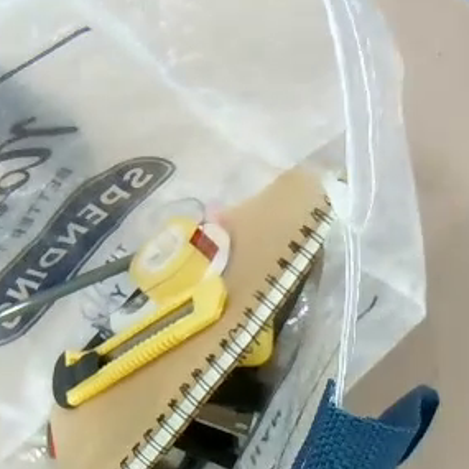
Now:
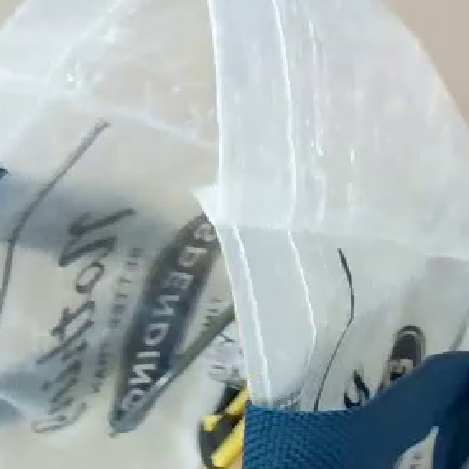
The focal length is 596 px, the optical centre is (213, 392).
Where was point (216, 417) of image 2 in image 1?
[80, 353]
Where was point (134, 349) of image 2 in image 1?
[25, 264]
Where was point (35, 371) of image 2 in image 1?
out of view
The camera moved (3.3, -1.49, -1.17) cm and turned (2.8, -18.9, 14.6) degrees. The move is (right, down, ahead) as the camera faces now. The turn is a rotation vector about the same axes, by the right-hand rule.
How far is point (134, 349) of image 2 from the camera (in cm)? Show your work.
In image 1: (25, 264)
Lens distortion: too large to triangulate
Depth by eye: about 31.9 cm
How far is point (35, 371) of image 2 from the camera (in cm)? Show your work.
In image 1: out of view, so can't triangulate
Depth by eye: about 28.1 cm
